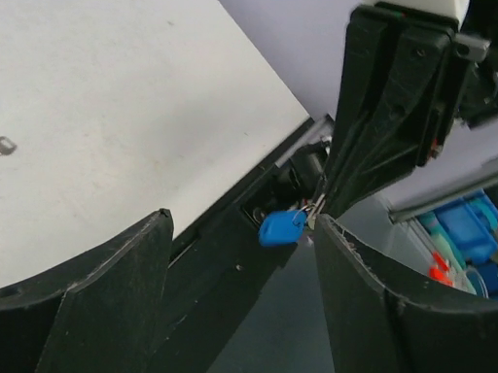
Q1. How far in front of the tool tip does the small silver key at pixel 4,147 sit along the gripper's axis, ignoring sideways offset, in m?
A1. 0.235 meters

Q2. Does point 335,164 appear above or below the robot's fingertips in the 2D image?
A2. Above

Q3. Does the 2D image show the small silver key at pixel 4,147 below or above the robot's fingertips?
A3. Above

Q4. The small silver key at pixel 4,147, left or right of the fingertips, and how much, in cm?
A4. 30.4 centimeters left

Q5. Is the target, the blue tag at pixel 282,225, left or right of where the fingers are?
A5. Right

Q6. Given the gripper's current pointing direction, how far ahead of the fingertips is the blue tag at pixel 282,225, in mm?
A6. 48 millimeters

